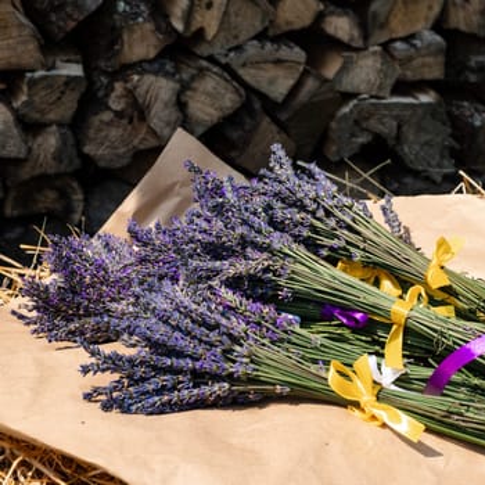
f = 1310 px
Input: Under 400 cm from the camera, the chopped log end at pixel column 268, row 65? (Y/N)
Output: Y
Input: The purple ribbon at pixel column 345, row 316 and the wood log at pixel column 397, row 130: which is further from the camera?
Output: I think the wood log.
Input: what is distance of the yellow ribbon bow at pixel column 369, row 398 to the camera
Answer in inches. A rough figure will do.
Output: About 37 in.
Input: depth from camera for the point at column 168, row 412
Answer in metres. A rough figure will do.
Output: Close to 0.94 m.
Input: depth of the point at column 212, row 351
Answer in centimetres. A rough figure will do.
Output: Around 94 cm.
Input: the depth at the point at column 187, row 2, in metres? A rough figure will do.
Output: Around 1.56 m.
